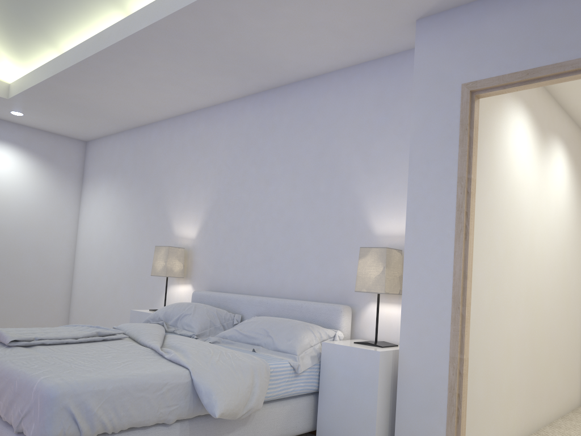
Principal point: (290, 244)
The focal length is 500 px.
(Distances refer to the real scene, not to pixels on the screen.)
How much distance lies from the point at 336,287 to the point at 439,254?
0.96m

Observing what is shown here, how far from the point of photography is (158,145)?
16.9ft

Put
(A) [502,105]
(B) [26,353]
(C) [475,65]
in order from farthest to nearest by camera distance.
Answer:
(A) [502,105] → (C) [475,65] → (B) [26,353]

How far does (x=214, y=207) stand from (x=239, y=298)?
98cm

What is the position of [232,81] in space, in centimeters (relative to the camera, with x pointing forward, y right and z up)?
(401, -46, 130)

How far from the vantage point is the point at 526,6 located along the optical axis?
250 cm

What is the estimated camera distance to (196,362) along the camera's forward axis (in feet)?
7.90

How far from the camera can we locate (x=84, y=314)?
5.85 m

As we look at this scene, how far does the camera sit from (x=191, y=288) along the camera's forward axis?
4552mm

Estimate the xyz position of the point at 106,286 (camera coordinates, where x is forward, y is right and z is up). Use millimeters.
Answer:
(5567, -2034, -458)

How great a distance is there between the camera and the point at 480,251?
2.82 meters

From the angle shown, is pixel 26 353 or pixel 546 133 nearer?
pixel 26 353

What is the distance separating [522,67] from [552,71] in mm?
146

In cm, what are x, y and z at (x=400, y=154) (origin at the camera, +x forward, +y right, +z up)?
(324, 71, 59)

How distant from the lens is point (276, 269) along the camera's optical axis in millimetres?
3871

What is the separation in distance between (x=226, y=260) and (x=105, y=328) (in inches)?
53.4

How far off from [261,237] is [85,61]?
189 cm

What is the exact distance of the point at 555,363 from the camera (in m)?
3.96

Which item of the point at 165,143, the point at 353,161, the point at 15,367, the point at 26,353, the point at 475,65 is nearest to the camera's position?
the point at 15,367

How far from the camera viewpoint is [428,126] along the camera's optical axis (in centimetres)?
279

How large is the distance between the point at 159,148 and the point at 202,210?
3.40 ft

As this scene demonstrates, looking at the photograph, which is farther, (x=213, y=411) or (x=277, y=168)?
(x=277, y=168)

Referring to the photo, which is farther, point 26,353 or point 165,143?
point 165,143
